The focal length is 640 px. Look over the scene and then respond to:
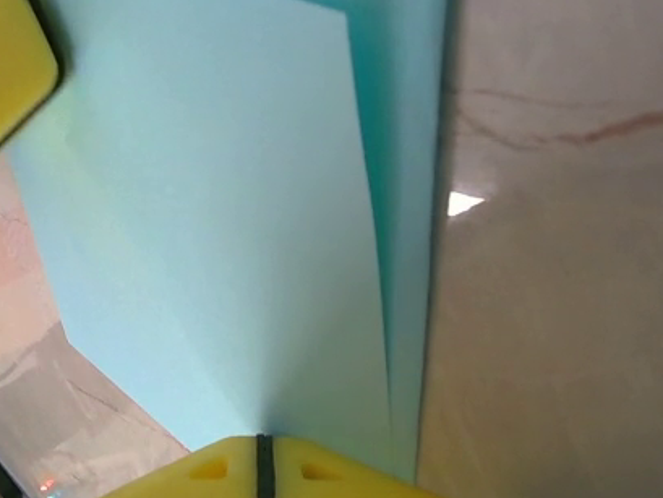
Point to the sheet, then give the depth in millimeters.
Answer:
(219, 198), 73 millimeters

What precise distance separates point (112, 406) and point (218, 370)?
0.209ft

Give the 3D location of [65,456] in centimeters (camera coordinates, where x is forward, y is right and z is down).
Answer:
(21.1, -9.1, 7.1)

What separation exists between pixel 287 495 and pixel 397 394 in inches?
0.68

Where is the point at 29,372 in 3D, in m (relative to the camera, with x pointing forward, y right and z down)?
(0.194, -0.096, 0.039)

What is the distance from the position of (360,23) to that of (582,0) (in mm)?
16

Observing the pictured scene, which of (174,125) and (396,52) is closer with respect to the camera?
(396,52)

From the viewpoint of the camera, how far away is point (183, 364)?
10.4cm

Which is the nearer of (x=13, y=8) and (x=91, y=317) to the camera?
(x=13, y=8)

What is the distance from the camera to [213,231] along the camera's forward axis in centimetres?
7.8

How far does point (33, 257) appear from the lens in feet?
0.449

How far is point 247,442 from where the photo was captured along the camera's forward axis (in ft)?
0.282

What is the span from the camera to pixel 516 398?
5.9 centimetres

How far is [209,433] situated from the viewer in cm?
11.1

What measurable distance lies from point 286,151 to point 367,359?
24 mm

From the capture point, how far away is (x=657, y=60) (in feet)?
0.127

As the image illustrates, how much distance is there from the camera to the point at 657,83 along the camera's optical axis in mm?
39

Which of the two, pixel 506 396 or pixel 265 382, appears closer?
pixel 506 396
